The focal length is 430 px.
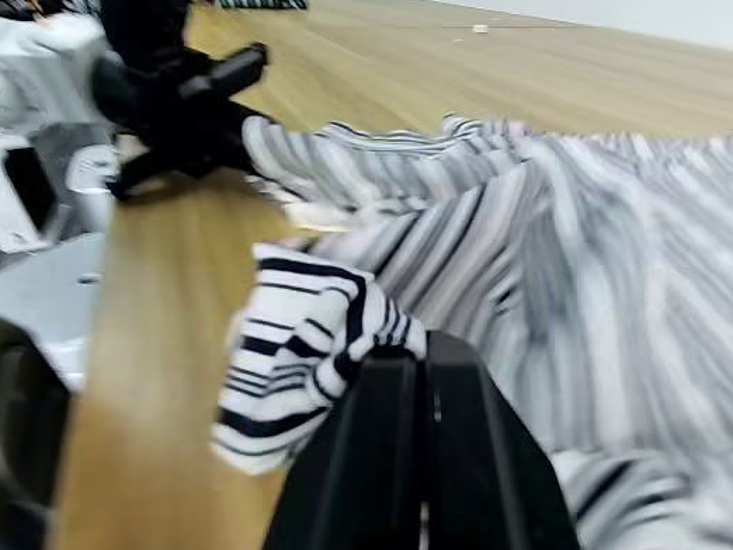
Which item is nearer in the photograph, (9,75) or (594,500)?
(594,500)

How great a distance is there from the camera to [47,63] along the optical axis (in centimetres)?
31.0

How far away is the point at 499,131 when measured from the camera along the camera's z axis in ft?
1.135

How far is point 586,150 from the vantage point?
1.048 feet

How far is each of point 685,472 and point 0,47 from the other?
1.477ft

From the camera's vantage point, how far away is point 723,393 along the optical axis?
0.530 ft

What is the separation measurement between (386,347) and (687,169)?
324mm

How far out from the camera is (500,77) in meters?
0.529

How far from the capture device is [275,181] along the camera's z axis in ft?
1.040

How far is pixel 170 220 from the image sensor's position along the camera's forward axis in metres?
0.310

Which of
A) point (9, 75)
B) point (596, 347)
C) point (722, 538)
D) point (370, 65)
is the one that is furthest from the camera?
point (370, 65)

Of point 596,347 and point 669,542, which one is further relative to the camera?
point 596,347

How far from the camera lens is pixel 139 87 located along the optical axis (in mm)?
304

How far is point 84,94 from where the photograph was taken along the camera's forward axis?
1.076ft

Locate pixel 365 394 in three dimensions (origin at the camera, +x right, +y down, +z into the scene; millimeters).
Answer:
(0, 20, 68)

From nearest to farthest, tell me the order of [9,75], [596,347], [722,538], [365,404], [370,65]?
[365,404] → [722,538] → [596,347] → [9,75] → [370,65]

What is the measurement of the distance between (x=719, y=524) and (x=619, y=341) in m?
0.076

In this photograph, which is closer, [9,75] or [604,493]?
[604,493]

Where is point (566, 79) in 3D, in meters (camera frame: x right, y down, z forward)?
(0.238, -0.232, 0.524)

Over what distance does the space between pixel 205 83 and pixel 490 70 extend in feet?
1.256

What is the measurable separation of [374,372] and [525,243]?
158 mm

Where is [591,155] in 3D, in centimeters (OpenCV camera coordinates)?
(16.3, -8.6, 31.2)

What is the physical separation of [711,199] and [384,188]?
20.8 cm
